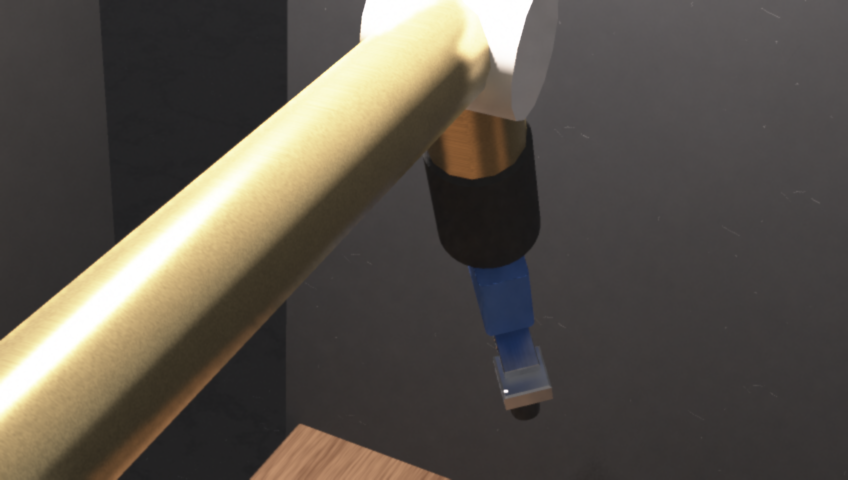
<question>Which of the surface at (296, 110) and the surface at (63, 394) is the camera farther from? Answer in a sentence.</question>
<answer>My answer is the surface at (296, 110).</answer>
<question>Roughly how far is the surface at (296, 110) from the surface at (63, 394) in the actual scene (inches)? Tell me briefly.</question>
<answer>~6.6 inches</answer>
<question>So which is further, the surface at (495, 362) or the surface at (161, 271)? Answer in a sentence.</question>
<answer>The surface at (495, 362) is farther.</answer>
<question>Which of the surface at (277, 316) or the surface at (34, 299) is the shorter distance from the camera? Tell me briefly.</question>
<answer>The surface at (34, 299), it seems.</answer>
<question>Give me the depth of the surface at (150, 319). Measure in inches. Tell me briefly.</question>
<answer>Looks like 16.1 inches.</answer>
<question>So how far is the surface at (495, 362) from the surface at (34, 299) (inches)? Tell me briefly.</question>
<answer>~17.4 inches</answer>
